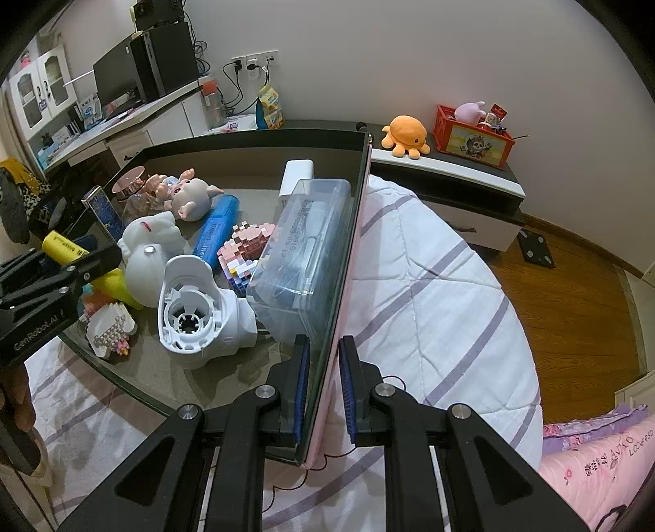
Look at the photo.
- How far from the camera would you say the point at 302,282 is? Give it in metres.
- 0.101 metres
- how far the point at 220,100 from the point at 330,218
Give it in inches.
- 51.3 inches
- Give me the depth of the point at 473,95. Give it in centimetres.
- 74.4 centimetres
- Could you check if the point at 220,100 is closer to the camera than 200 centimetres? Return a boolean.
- True
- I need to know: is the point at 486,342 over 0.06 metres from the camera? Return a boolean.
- True
